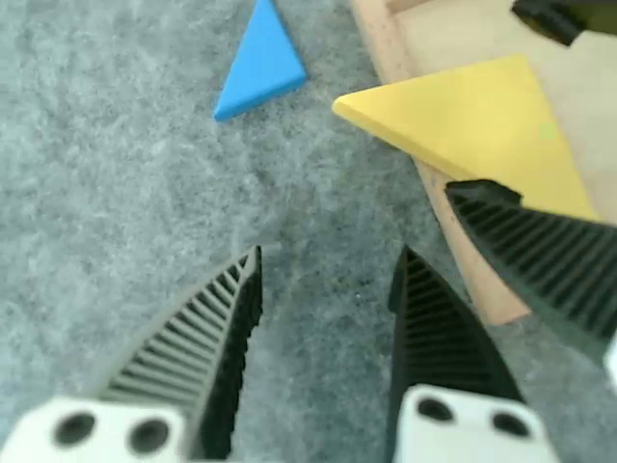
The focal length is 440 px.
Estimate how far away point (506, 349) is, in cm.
13.6
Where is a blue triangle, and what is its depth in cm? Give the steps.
Location: (258, 63)
Opposite edges: (235, 57), (303, 83)
Size in the image = √((303 − 235)² + (83 − 57)²) = 73 px
Real size ≈ 2.6 cm
Distance from the camera = focal length × real size / size in the image = 440 × 2.6 / 73 = 15.7 cm
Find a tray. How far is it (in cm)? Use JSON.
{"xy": [395, 68], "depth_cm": 14.6}
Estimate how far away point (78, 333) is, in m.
0.15
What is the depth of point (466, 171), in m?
0.14
